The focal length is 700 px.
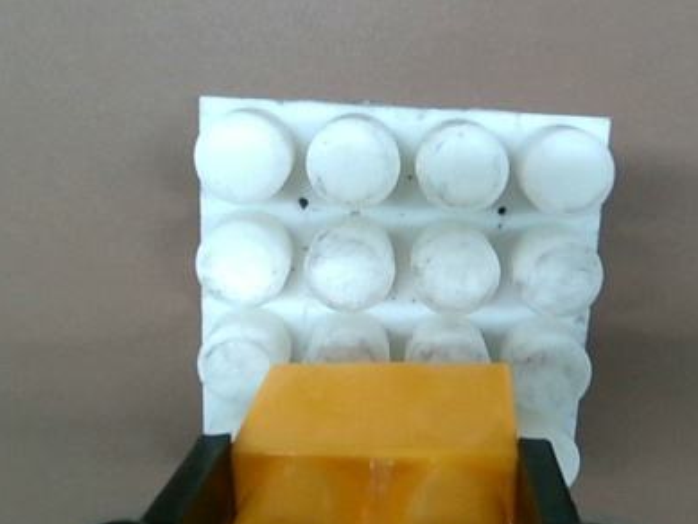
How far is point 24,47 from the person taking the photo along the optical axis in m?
0.215

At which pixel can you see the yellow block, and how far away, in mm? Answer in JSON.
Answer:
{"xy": [374, 444], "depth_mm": 150}

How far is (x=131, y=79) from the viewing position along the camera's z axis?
0.217 meters

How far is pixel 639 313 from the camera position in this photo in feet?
0.763

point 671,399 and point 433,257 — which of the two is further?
point 671,399

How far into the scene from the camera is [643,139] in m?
0.215

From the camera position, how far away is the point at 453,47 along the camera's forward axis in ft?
0.687

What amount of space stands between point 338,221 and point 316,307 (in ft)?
0.090

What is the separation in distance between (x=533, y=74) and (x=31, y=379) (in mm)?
195

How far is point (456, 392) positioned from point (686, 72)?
0.426 ft

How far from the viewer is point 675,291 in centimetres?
23.0

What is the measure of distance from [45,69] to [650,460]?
24.3 centimetres

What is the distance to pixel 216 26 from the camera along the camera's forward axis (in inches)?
8.30

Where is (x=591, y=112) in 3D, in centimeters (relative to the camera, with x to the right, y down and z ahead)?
(7.8, -4.8, 21.3)

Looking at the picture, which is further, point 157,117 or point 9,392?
point 9,392

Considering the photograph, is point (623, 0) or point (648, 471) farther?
point (648, 471)

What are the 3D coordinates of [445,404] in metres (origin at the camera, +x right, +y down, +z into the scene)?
(0.022, 0.032, 0.160)

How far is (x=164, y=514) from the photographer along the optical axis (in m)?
0.130
